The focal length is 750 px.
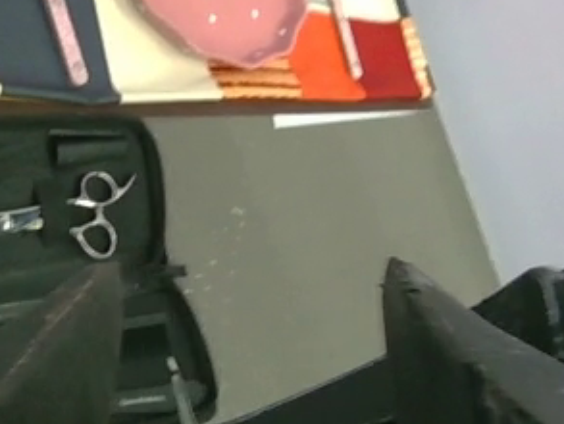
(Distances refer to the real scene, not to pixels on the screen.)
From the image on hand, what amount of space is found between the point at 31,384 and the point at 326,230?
0.56m

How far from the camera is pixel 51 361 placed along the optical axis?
0.313ft

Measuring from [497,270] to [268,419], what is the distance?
2.295ft

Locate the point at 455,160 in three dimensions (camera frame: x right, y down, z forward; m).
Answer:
(0.185, -0.055, 0.817)

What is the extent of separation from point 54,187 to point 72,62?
0.09 metres

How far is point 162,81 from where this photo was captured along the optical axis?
1.813ft

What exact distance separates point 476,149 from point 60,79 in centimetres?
50.5

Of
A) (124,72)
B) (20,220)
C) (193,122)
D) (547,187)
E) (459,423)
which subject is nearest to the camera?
(459,423)

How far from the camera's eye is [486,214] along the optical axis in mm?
834

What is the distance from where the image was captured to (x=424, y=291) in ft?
0.41

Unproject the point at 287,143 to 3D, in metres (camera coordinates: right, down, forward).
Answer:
(0.004, -0.058, 0.637)

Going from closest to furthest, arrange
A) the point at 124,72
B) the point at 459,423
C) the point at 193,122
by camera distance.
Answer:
the point at 459,423 < the point at 124,72 < the point at 193,122

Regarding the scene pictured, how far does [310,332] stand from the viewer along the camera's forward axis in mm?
607

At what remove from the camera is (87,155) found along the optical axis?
18.83 inches

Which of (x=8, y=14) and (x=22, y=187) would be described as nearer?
(x=22, y=187)

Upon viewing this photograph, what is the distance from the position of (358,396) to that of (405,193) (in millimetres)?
583

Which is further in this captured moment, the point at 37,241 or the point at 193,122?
the point at 193,122

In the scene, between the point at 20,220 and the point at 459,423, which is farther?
the point at 20,220

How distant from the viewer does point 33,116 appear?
462mm

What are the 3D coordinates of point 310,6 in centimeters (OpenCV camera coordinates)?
(2.6, -19.1, 69.6)

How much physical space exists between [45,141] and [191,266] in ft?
0.46

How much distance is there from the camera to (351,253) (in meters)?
0.66

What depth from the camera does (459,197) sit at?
80.3cm
